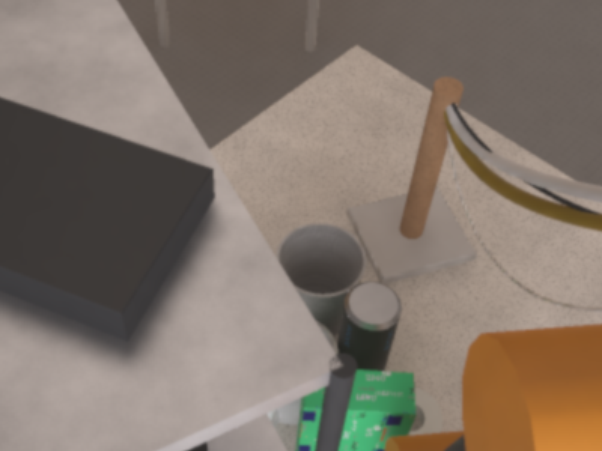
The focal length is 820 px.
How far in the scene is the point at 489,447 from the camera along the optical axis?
381 millimetres

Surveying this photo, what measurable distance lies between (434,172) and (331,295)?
0.182 meters

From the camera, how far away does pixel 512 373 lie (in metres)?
0.346

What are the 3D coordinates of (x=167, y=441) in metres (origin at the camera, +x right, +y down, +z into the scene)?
(-0.060, 0.098, 0.365)

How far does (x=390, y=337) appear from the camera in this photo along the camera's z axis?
76.5cm

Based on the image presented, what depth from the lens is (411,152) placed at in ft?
3.455

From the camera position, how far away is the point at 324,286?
896mm

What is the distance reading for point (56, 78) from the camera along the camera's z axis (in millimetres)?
504

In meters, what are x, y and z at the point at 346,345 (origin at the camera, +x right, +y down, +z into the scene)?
(0.044, 0.115, 0.781)

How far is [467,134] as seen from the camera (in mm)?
762

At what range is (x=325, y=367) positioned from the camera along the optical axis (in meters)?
0.392

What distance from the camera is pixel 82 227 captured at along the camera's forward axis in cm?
40.3

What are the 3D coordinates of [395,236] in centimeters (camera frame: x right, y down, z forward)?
(10.9, 1.3, 95.0)

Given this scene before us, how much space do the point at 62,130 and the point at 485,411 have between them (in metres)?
0.264
